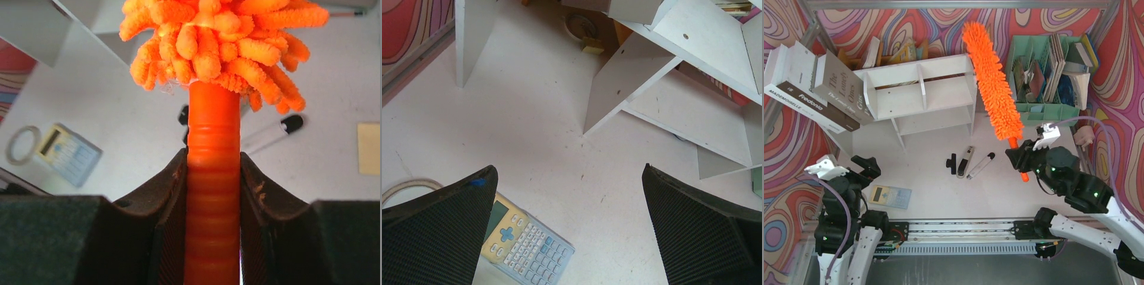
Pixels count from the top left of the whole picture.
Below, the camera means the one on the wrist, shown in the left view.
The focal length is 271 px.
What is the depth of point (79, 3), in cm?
48.6
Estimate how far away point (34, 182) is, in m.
0.58
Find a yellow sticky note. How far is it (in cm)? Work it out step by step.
Pixel: (378, 148)
Edge pixels: (377, 123), (378, 174)
Size in the image = √((378 - 377)² + (174 - 123)²) = 51 px
True size ≈ 7.6 cm
Depth = focal length × true size / size in the image = 271 × 7.6 / 51 = 40.4 cm
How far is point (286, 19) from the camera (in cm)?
10.8
